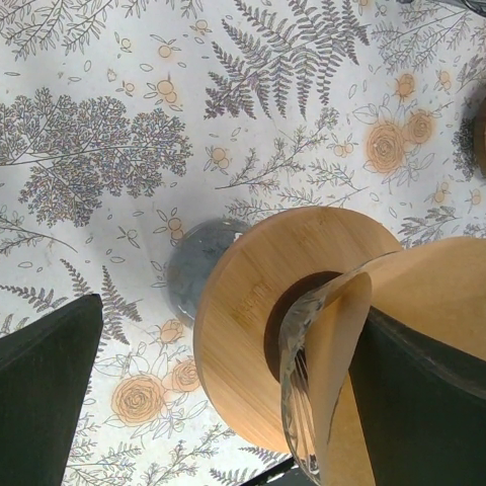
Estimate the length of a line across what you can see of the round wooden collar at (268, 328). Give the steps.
Physical size ≈ 10.6 cm
Edge pixels: (220, 414), (335, 209)
Size in the image = √((335 − 220)² + (414 − 209)²) = 235 px
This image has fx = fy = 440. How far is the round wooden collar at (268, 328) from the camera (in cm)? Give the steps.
Depth = focal length × physical size / size in the image = 440 × 10.6 / 235 = 19.8 cm
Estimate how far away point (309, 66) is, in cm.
34.0
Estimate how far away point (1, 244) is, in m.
0.28
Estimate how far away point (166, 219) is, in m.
0.32
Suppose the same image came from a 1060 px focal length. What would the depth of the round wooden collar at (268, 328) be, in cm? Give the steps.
Depth = focal length × physical size / size in the image = 1060 × 10.6 / 235 = 47.8 cm
